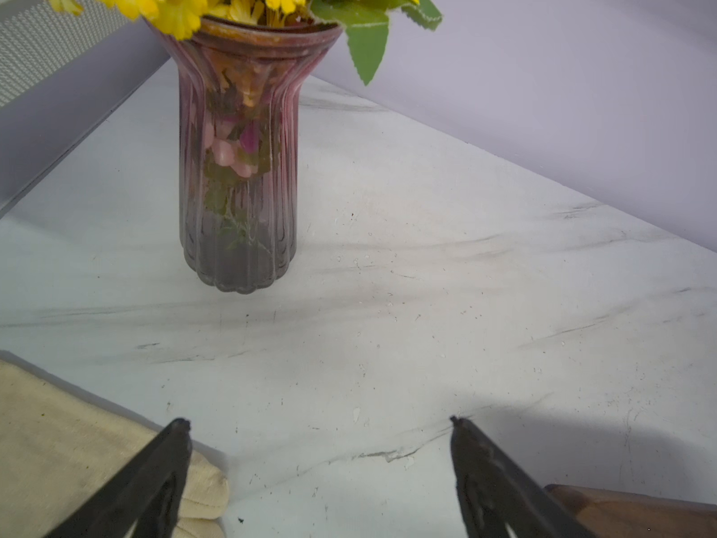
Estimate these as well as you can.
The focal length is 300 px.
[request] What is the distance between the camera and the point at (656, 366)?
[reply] ~40.8 centimetres
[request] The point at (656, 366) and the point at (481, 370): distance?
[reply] ~24.8 centimetres
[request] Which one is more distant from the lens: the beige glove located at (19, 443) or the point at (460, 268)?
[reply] The point at (460, 268)
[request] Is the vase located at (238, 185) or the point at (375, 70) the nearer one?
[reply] The point at (375, 70)
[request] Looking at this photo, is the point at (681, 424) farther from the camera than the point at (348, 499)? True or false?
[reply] True
